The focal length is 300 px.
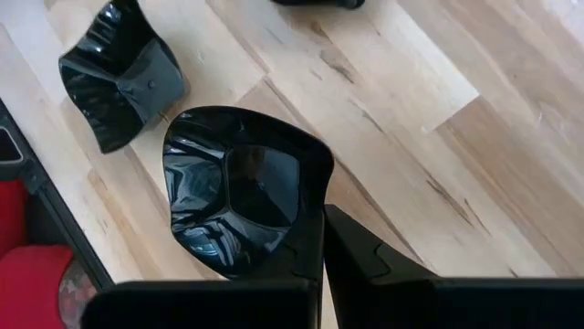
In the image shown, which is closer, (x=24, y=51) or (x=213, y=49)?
(x=213, y=49)

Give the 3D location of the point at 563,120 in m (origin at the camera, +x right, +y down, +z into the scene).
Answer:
(0.148, -0.025, 0.163)

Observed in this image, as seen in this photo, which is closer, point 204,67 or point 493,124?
point 493,124

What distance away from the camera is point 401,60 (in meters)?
0.185

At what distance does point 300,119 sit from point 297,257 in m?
0.150

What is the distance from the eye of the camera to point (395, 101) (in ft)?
0.615

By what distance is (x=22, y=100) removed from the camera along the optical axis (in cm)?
28.8

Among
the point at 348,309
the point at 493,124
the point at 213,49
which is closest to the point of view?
the point at 348,309

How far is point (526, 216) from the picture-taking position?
17.0 cm

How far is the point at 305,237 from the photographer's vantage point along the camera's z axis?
0.251 feet

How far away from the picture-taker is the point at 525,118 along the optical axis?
0.168m

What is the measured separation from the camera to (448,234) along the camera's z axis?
18.3 cm

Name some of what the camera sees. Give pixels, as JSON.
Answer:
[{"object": "wavy-edged plate", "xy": [234, 186]}]

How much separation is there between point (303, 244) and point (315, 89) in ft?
0.488

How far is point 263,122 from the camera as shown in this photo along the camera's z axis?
11.2 cm

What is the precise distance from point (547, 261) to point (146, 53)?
12.05 inches

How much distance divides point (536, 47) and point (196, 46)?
223 millimetres

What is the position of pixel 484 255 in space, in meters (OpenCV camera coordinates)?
(0.114, 0.055, 0.178)
